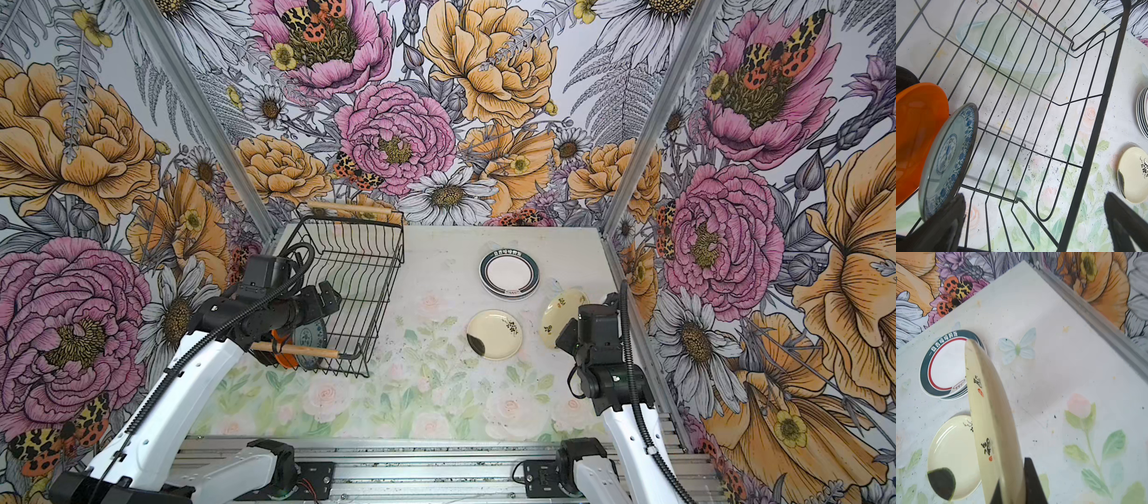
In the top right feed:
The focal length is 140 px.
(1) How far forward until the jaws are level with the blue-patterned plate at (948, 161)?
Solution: 11 centimetres
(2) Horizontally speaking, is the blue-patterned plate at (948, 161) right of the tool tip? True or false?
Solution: false
